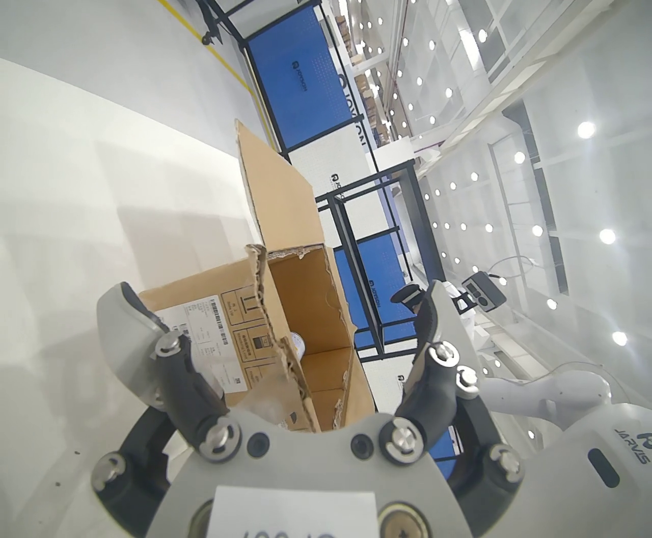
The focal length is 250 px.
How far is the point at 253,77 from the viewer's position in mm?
3124

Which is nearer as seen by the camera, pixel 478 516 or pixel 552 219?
pixel 478 516

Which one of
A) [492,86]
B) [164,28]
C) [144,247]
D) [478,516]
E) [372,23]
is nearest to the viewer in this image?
[478,516]

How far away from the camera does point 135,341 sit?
0.079m

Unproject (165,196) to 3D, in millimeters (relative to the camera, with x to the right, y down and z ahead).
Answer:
(-208, -109, 341)

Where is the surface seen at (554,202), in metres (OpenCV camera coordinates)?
(4.020, -1.173, 3.767)

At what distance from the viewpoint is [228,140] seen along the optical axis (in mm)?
2026

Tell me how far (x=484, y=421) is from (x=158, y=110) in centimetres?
180.5

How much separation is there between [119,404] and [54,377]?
6.1 cm

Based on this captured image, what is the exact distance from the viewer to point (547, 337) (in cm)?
464.2

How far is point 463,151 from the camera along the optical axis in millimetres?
5164

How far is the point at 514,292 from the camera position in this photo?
527.0cm

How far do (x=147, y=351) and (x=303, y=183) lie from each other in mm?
371

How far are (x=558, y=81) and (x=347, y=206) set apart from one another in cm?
360.1

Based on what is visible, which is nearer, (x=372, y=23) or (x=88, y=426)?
(x=88, y=426)

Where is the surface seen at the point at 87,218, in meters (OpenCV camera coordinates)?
(-0.224, -0.055, 0.232)

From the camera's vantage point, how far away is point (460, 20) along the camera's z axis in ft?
11.367

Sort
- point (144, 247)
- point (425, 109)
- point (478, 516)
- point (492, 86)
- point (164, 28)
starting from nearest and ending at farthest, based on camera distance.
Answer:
point (478, 516)
point (144, 247)
point (164, 28)
point (492, 86)
point (425, 109)

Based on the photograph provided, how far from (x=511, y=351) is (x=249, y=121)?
632.2 cm

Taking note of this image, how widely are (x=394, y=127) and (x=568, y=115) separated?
9.465 ft

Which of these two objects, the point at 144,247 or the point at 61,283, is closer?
the point at 61,283

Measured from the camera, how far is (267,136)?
3.013 meters

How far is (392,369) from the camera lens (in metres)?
3.395
